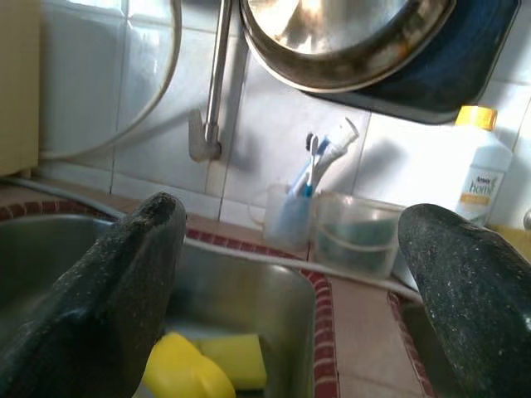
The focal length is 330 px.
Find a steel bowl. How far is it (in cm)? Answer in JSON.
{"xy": [321, 46], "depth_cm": 38.3}
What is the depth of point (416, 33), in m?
0.365
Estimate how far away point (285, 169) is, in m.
0.495
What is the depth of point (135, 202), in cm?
52.4
